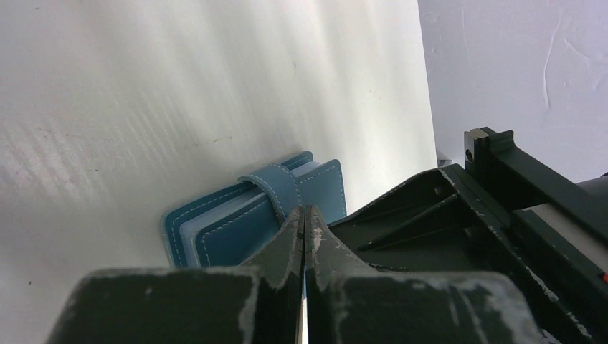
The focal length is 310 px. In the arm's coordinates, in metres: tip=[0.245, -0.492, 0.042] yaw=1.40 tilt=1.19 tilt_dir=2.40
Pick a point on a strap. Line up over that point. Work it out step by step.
Strap: pixel (273, 177)
Where the gripper would land: (304, 211)
Gap right in the picture ~ -0.009 m
Gap up in the picture ~ 0.017 m
Picture right, in the arm's axes = (cos(yaw), sin(yaw)) = (cos(1.40), sin(1.40)) = (0.170, 0.985)
Picture up, in the arm's axes = (-sin(yaw), cos(yaw)) = (-0.985, 0.170)
Move = gap right * picture right + gap up * picture up = -0.009 * (0.170, 0.985) + 0.017 * (-0.985, 0.170) = (-0.018, -0.006) m
New position = tip + move = (0.245, -0.492) + (-0.018, -0.006) = (0.227, -0.498) m
Length of the move = sqrt((-0.018)**2 + (-0.006)**2) = 0.019 m
Lined up already (within 0.02 m)? 0.019 < 0.02, so yes
